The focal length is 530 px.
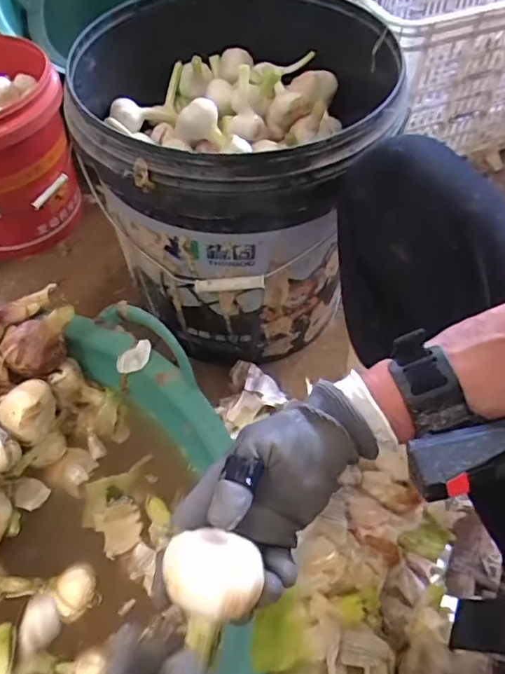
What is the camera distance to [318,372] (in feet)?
2.491

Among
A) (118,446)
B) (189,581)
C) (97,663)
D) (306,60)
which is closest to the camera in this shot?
(189,581)

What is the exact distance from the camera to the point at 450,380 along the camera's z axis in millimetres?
337

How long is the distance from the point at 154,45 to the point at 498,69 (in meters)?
0.622

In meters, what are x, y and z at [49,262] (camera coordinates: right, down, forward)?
(-0.349, -0.128, 0.884)

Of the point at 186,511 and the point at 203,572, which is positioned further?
the point at 186,511

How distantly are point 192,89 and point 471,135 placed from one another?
2.040 ft

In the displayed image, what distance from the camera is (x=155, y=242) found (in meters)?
0.560

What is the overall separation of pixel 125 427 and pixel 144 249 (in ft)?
0.652

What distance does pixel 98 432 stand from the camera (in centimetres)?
57.9

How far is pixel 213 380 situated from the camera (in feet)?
2.426

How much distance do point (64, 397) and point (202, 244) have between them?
0.221 meters

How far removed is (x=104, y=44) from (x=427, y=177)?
0.457 meters

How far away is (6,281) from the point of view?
0.854m

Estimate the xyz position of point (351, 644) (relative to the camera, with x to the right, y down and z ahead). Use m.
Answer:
(0.077, 0.240, 0.432)

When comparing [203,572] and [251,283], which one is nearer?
[203,572]

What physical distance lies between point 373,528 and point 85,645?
10.62 inches

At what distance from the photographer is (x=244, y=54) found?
2.289 ft

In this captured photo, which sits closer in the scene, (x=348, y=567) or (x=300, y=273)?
(x=348, y=567)

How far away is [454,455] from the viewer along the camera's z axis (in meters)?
0.322

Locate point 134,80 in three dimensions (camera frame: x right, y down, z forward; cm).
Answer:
(-18.0, -38.8, 77.4)

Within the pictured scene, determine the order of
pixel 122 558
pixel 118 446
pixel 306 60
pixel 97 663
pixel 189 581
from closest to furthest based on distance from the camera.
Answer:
pixel 189 581 → pixel 97 663 → pixel 122 558 → pixel 118 446 → pixel 306 60

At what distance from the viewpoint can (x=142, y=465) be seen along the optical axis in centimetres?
55.5
